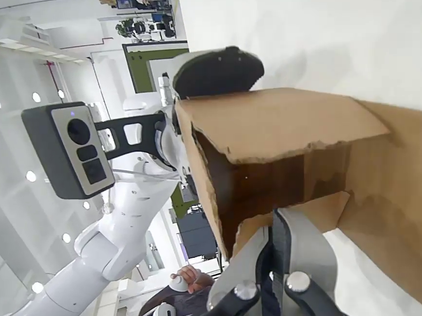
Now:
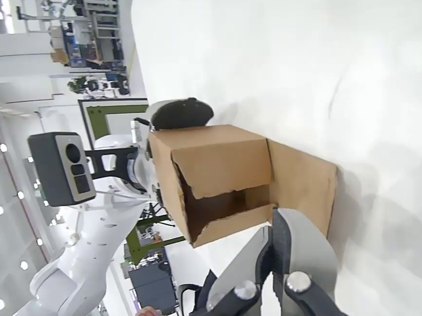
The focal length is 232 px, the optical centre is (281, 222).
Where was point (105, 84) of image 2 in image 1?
[152, 26]
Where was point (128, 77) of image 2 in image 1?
[174, 17]
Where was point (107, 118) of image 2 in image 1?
[150, 65]
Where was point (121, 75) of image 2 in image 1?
[166, 15]
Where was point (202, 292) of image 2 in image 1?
hidden
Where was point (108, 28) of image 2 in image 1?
out of view
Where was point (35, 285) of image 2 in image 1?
[79, 244]
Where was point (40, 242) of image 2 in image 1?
hidden
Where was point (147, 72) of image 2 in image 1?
[188, 9]
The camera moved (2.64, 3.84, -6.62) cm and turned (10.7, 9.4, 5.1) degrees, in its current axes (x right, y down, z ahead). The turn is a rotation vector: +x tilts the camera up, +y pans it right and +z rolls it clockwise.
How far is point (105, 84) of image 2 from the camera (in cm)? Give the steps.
Same point in image 1: (152, 26)
Lens distortion: too large to triangulate
Depth ~ 440.1 cm
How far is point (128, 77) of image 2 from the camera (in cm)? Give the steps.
Same point in image 1: (174, 17)
Lens distortion: too large to triangulate
Depth ~ 407.9 cm
